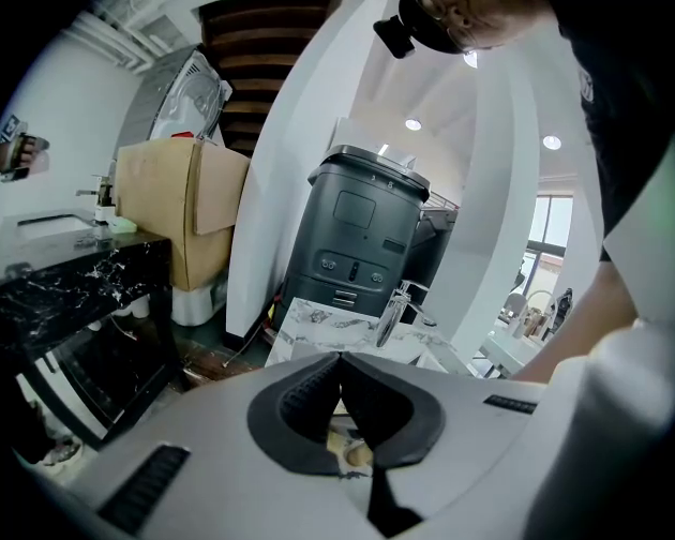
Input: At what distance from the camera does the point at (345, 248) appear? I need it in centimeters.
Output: The point at (345, 248) sits about 67.4 cm away.
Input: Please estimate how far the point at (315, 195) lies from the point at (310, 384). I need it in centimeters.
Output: Straight line: 70.9 cm.
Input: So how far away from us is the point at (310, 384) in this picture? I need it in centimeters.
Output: 7.1 cm or so.
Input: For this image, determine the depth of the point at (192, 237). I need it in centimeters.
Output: I'd estimate 37.9 cm.
